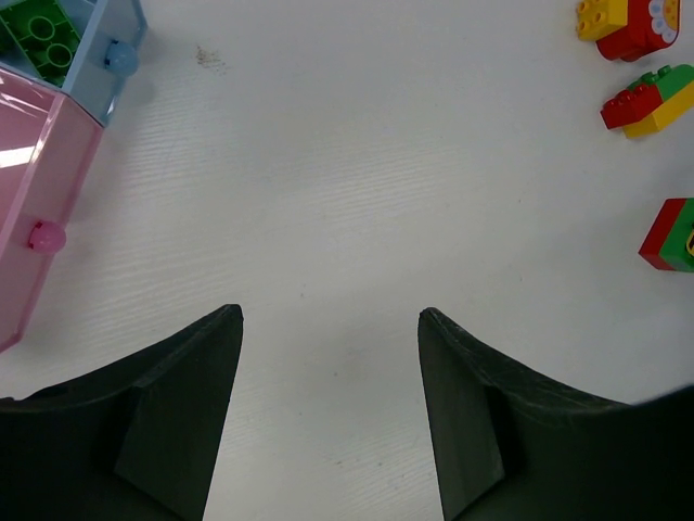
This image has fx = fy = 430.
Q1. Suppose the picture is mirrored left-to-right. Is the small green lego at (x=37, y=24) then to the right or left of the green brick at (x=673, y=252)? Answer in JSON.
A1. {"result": "right"}

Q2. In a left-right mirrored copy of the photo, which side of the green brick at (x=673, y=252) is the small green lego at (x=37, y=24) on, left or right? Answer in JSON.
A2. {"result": "right"}

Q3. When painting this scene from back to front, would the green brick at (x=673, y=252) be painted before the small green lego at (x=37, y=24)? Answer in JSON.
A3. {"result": "yes"}

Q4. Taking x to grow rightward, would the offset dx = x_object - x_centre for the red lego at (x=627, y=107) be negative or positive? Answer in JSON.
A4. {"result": "positive"}

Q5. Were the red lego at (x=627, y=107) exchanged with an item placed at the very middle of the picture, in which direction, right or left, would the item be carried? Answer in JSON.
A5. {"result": "right"}

